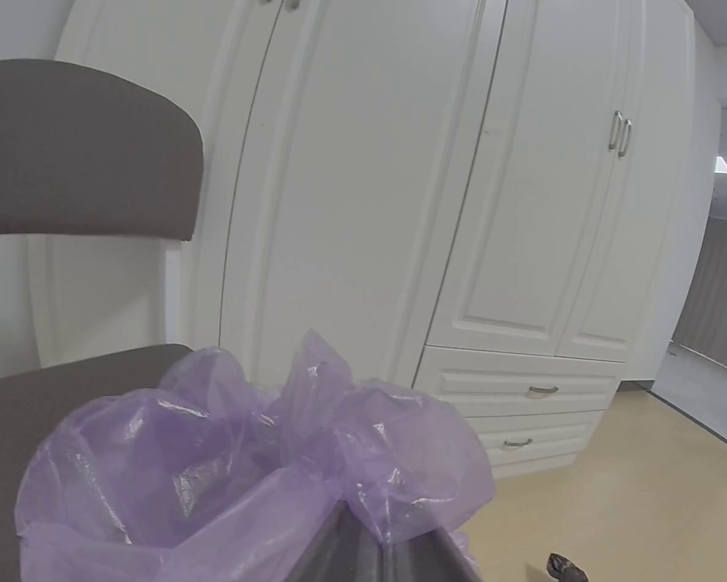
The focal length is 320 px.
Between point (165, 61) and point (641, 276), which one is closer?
point (165, 61)

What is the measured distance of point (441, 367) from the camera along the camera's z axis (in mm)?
662

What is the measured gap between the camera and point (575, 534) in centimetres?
62.5

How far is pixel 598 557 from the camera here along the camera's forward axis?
532mm

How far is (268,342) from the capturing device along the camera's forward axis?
1.862 ft

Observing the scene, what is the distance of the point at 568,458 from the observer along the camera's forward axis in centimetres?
91.7

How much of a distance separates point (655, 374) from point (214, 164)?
296.3 cm

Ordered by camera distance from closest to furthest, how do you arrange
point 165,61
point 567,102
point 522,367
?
1. point 165,61
2. point 567,102
3. point 522,367

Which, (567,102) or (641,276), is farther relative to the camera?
(641,276)

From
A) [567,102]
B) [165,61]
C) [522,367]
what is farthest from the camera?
[522,367]

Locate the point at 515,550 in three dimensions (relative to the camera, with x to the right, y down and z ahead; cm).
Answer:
(37.6, 64.3, 58.1)

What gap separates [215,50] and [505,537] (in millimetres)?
1202

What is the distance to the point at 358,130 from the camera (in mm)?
505

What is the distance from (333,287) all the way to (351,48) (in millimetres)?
415

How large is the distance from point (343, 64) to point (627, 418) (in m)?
2.10

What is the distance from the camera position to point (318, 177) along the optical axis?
0.51m

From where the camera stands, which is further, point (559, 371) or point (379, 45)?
point (559, 371)

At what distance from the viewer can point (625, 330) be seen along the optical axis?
79.3 cm

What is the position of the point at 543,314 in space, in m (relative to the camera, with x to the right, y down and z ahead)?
(0.434, 0.052, 0.695)

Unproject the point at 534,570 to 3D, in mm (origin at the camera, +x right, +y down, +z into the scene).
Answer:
(404, 662, 517)

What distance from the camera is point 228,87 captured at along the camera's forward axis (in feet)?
1.45

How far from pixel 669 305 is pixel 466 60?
2.36 metres

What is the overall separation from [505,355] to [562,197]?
15.25 inches
